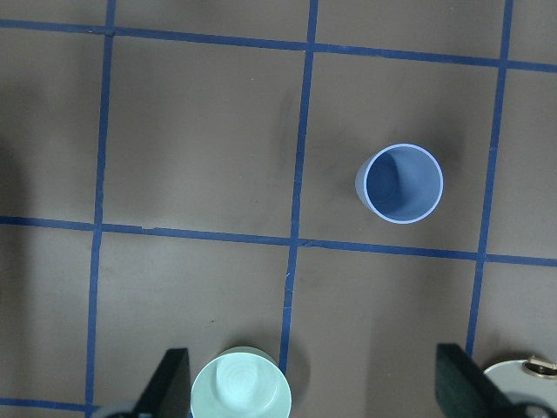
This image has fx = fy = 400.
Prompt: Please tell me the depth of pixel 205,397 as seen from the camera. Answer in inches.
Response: Around 20 in

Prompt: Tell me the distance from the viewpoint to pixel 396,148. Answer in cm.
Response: Around 40 cm

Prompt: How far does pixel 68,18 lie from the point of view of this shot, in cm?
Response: Around 48 cm

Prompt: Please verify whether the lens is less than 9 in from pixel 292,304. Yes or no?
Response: No

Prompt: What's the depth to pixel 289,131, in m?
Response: Around 0.49 m

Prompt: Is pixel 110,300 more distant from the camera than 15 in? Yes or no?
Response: Yes

